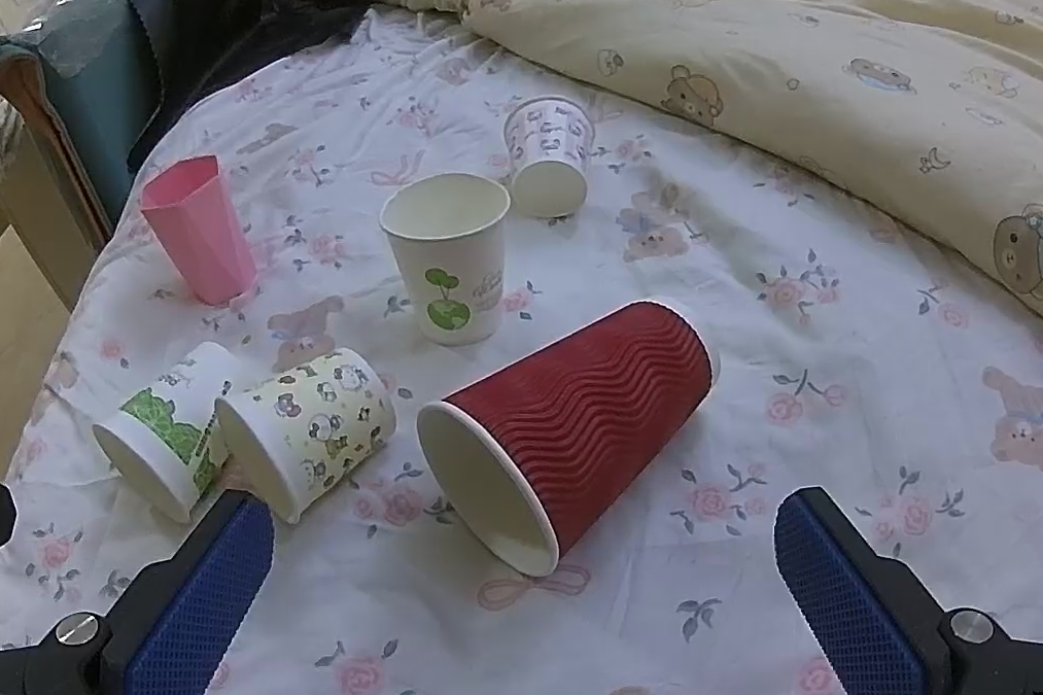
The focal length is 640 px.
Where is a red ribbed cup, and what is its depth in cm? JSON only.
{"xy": [534, 448], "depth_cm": 22.5}
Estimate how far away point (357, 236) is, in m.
0.452
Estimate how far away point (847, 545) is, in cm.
8.8
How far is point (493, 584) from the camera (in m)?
0.262
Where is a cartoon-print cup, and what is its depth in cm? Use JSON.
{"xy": [443, 224], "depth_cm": 33.3}
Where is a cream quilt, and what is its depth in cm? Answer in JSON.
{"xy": [992, 76], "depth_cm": 40.1}
